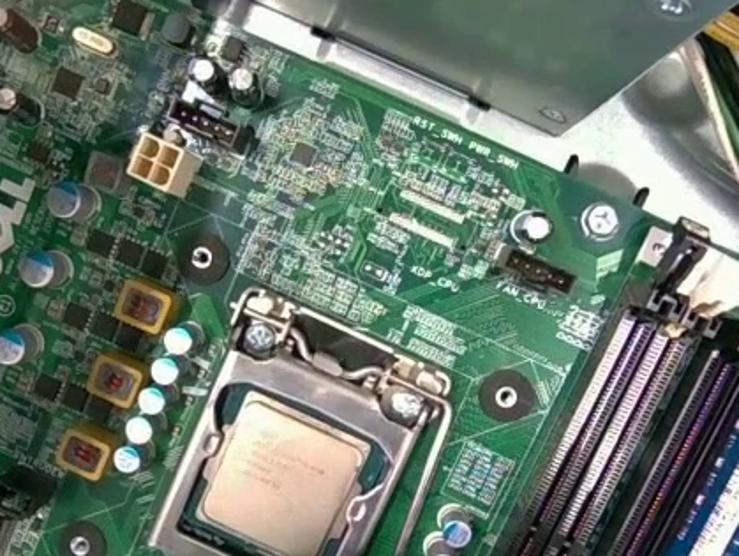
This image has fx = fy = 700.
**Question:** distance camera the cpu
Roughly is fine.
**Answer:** About 15 cm

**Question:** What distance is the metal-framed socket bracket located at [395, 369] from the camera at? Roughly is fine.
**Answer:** About 16 cm

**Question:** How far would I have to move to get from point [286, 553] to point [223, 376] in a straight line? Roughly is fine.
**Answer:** About 4 cm

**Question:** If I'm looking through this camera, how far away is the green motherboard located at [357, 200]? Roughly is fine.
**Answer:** About 16 cm

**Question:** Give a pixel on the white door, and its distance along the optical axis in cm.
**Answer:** No white door visible

